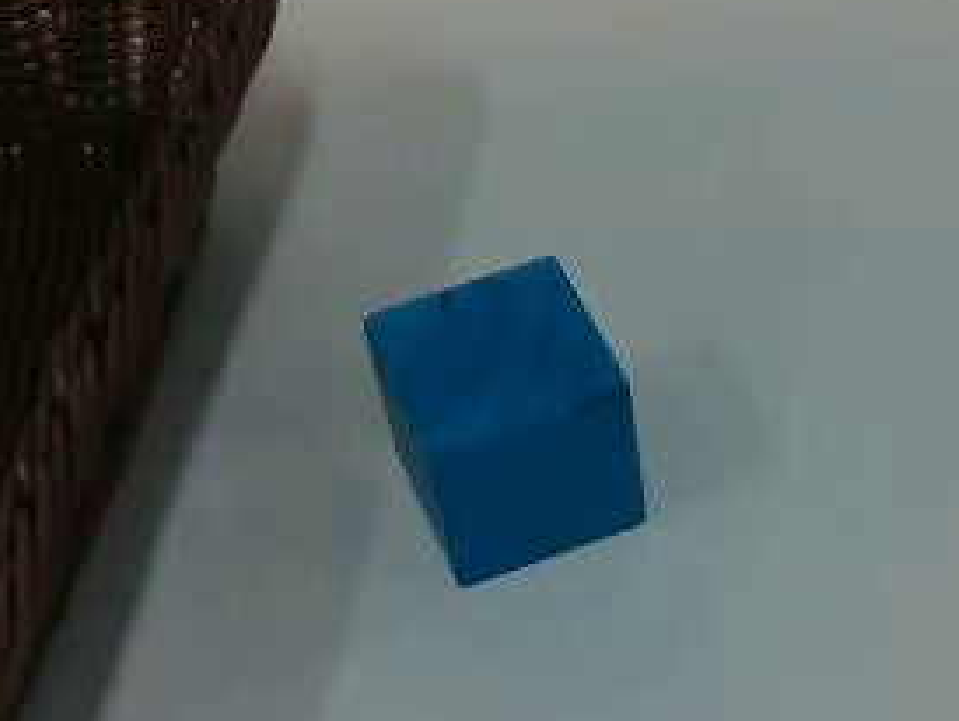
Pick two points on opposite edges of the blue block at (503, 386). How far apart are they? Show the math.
Actual size ≈ 6.6 cm
Endpoints: (469, 284), (557, 550)
Size in the image = √((557 − 469)² + (550 − 284)²) = 280 px
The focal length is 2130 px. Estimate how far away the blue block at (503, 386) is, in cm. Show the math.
Distance = focal length × actual size ÷ size in the image = 2130 × 6.6 ÷ 280 = 50.2 cm
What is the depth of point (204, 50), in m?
0.536
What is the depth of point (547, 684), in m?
0.489
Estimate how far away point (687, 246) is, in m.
0.586
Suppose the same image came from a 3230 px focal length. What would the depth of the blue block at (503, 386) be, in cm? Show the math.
Distance = focal length × actual size ÷ size in the image = 3230 × 6.6 ÷ 280 = 76.1 cm
